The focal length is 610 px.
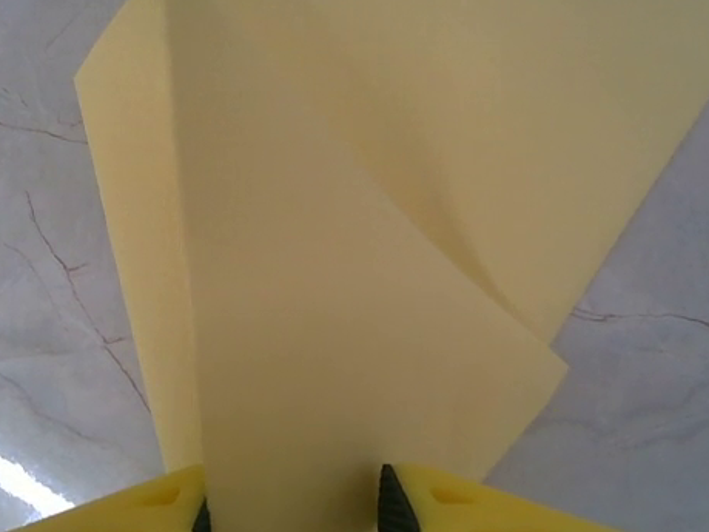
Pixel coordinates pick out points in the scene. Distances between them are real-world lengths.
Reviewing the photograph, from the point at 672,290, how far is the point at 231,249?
0.076m

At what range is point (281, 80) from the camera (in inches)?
4.15

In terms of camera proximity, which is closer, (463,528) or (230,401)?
(463,528)

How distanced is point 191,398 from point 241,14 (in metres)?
0.068

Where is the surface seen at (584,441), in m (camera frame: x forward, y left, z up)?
(0.107, -0.039, -0.030)

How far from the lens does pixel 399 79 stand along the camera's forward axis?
0.348 ft

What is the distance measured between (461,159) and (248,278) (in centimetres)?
4.2

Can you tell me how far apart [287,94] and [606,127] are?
5.5 centimetres

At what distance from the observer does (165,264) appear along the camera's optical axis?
0.103 m

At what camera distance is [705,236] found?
10.9cm

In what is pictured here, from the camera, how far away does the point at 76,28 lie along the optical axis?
0.346ft

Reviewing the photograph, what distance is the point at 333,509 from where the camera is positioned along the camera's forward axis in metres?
0.102

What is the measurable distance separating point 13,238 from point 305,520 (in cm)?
7.2

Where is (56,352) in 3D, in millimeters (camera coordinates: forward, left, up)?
(103, 53, -15)

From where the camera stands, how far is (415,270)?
103mm

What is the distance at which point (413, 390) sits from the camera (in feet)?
0.337

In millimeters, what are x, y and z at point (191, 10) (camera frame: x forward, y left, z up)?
(106, 29, 46)

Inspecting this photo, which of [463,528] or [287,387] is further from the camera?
[287,387]

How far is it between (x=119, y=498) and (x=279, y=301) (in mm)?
40

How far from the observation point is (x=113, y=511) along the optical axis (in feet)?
0.233

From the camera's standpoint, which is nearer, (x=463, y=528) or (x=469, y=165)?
(x=463, y=528)
